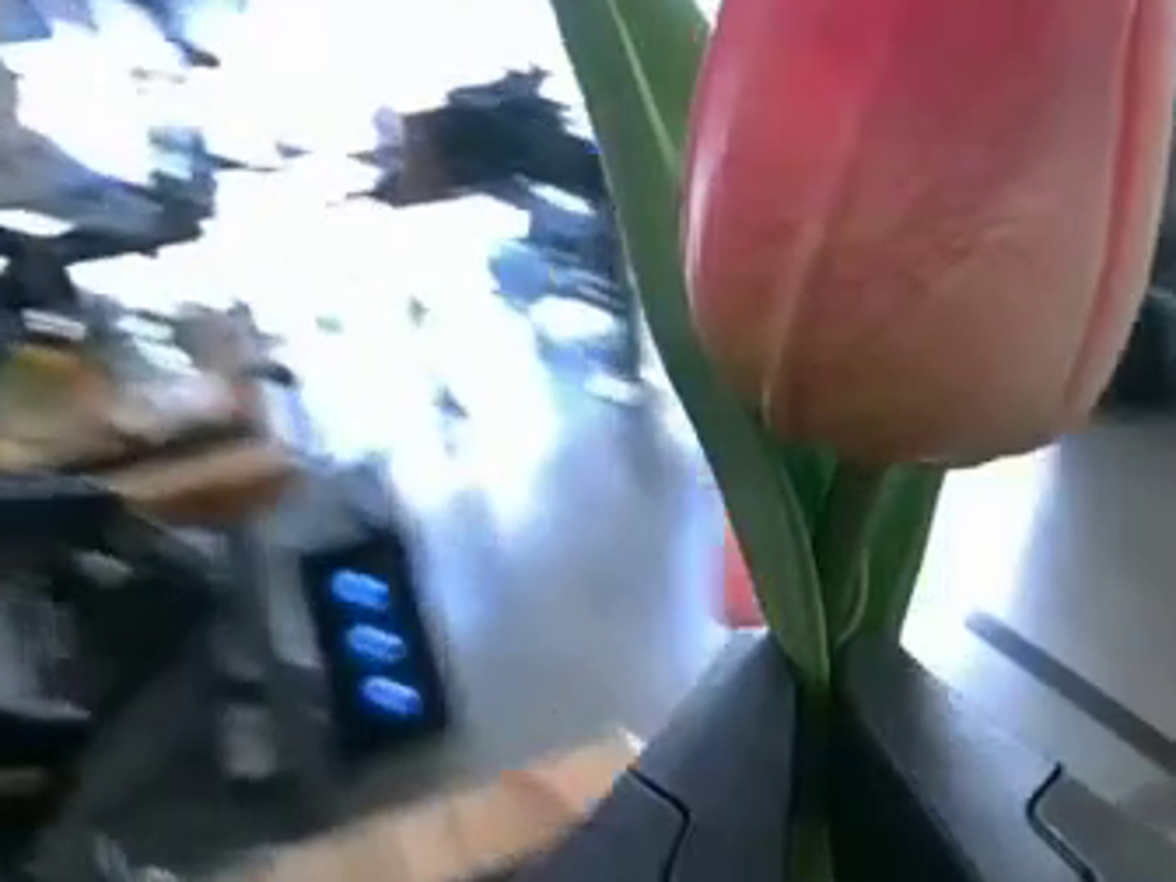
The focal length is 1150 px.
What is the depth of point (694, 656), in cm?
247.3
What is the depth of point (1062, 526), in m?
2.766
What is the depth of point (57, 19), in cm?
396.7
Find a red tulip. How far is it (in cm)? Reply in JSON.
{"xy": [946, 47], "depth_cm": 8.3}
